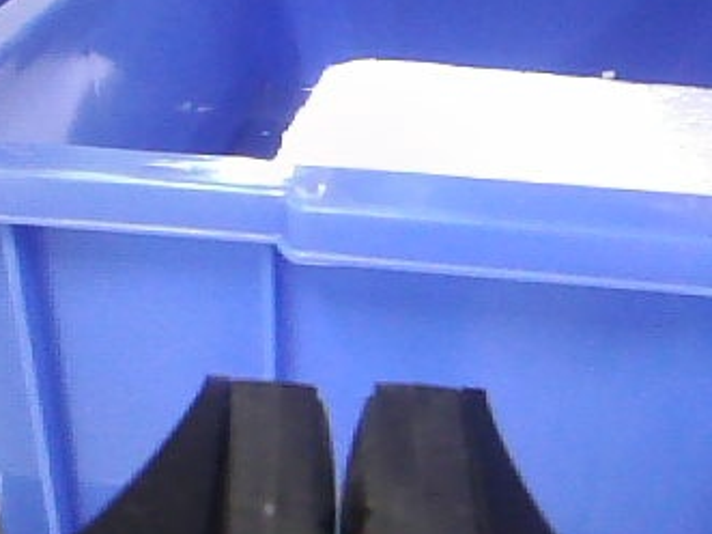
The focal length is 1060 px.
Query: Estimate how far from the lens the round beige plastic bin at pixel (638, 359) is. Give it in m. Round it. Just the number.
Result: Not found
Query: Find the distance between pixel (478, 513) and pixel (614, 225). Give it in m. Round it. Just the number.
Result: 0.15
